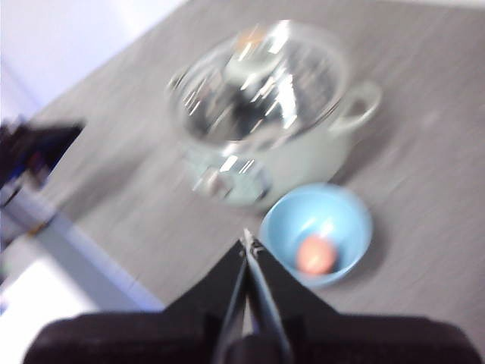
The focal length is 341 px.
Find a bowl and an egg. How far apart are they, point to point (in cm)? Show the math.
Bowl: at (348, 220), depth ≈ 42.0 cm
Egg: at (316, 256), depth ≈ 39.3 cm
Offset in the image plane ≈ 5.9 cm
Depth offset = 42.0 - 39.3 = 2.7 cm
Straight-line distance = √(offset in the image plane² + depth offset²) = √(5.9² + 2.7²) = 6.5 cm
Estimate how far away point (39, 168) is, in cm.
47.1
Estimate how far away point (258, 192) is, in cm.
42.3
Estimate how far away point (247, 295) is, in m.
0.118
